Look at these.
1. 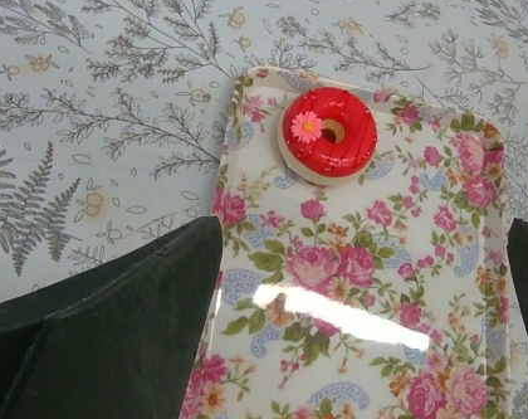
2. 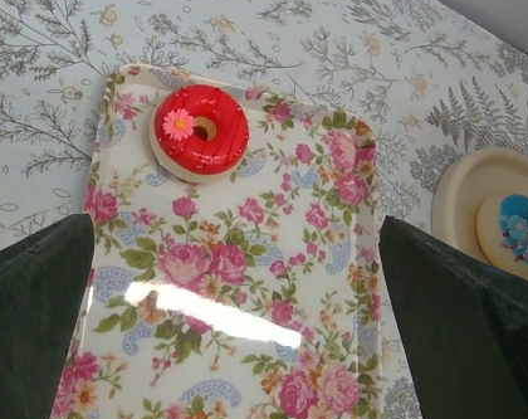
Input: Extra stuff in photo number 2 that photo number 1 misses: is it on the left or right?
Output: Right
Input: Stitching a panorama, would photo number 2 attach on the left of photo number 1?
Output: No
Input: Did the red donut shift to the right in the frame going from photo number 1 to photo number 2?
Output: No
